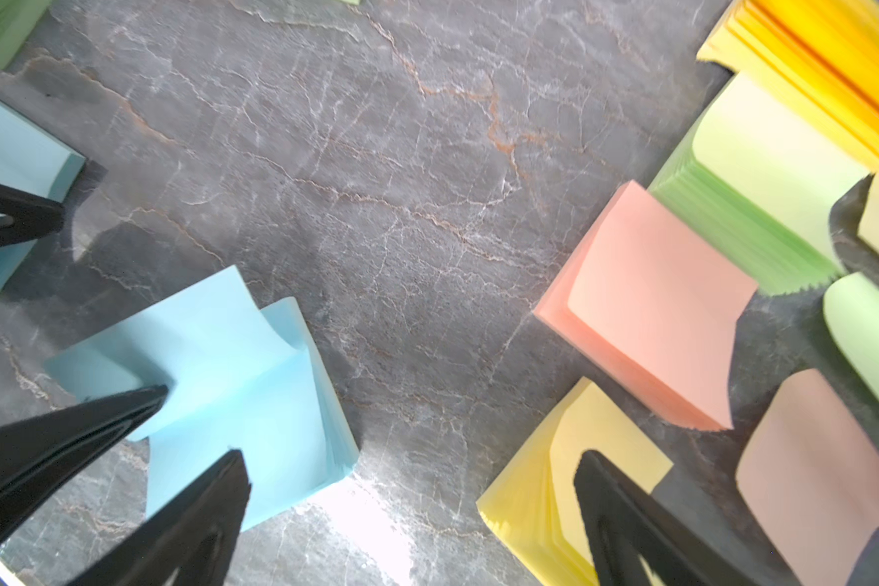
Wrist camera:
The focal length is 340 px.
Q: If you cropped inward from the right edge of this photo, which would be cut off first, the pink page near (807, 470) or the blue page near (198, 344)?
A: the pink page
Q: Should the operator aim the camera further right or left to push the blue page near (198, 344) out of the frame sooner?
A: right
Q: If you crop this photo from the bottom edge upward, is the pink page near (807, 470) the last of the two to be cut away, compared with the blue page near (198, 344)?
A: no
